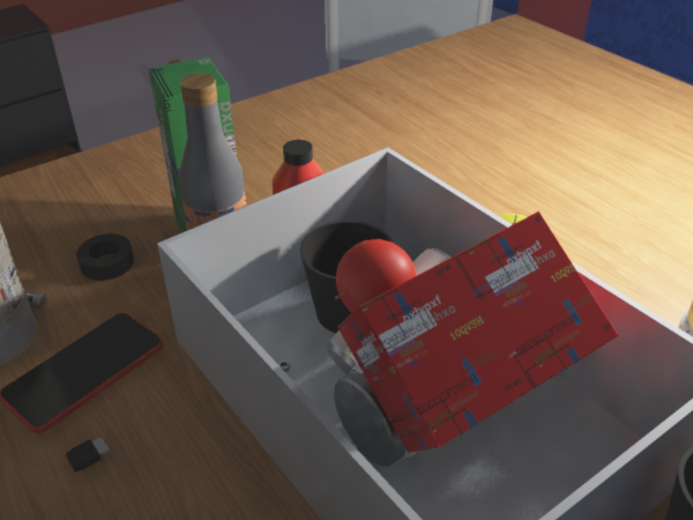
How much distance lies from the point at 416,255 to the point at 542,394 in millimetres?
201

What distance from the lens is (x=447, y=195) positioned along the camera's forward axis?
0.71m

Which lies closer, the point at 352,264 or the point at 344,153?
the point at 352,264

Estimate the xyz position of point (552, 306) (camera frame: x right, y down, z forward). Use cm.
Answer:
(14.5, 3.3, 53.4)

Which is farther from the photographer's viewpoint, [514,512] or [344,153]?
[344,153]

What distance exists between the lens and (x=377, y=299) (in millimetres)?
505

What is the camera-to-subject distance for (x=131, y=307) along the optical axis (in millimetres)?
754

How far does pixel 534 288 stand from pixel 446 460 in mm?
168

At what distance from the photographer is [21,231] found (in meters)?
0.85

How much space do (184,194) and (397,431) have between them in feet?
0.98

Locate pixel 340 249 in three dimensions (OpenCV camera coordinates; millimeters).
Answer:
(-6, -11, 737)

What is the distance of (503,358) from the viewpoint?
0.51 m

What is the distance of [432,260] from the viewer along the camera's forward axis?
66.7 cm

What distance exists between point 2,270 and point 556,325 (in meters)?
0.47

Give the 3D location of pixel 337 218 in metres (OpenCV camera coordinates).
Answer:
(-0.009, -0.042, 0.763)

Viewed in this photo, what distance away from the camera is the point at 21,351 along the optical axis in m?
0.70

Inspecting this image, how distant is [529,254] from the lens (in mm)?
542

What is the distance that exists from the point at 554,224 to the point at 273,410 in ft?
1.46

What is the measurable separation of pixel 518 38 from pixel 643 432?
826mm

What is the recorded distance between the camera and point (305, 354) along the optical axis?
27.55 inches
